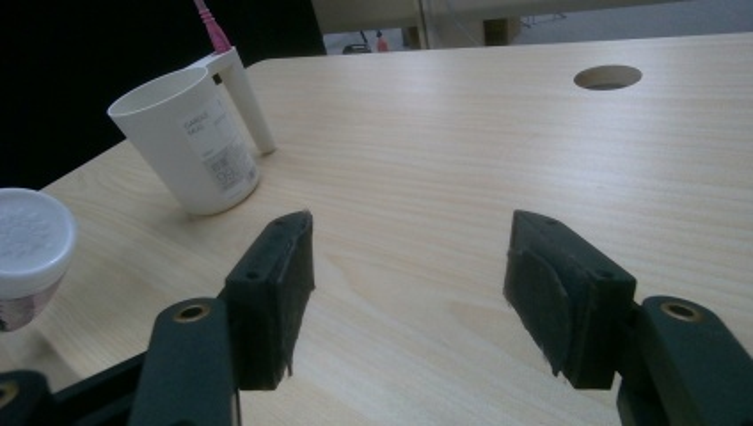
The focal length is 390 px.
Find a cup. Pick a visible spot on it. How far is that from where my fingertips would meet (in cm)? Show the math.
Where the fingertips would meet: at (406, 235), depth ≈ 11.2 cm
Cup: at (171, 116), depth ≈ 25.6 cm
Ahead = object depth − fingertip depth = 25.6 − 11.2 = 14.4 cm
Right of the fingertips ≈ -14.5 cm
Down from the fingertips ≈ -7.1 cm
Total distance = √(ahead² + right² + down²) = √(14.4² + (-14.5)² + (-7.1)²) = 21.6 cm
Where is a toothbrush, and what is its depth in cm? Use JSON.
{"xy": [221, 43], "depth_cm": 31.4}
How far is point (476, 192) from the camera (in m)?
0.25
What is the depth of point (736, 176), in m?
0.21
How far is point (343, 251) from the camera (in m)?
0.24
